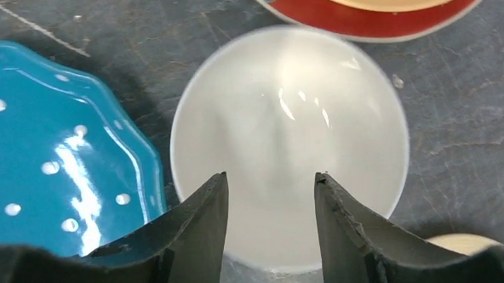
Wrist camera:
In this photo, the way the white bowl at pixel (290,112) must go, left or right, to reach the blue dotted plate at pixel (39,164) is left.
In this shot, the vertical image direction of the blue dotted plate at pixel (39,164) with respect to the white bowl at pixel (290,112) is down.
